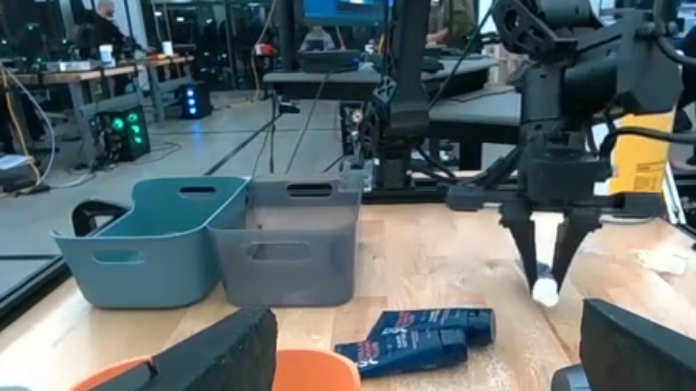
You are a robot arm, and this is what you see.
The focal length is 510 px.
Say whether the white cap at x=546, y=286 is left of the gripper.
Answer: No
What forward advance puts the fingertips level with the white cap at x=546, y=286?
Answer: 0.310 m more.
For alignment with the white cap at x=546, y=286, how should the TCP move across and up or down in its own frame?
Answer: The gripper should go 0.139 m right and 0.147 m down.
